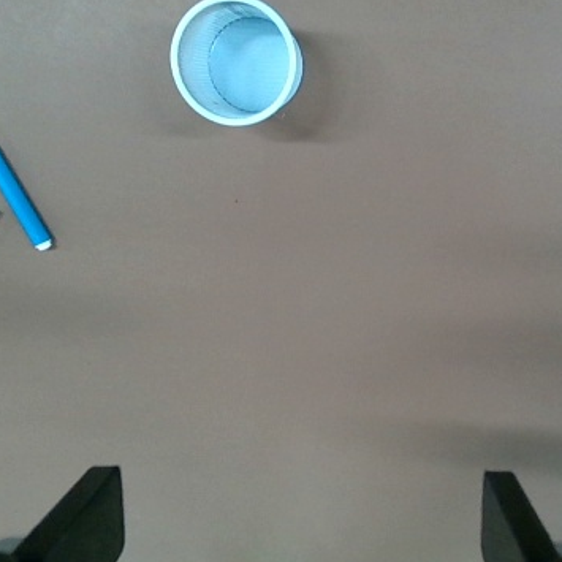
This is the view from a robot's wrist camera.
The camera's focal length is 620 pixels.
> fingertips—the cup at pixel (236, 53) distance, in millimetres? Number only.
433
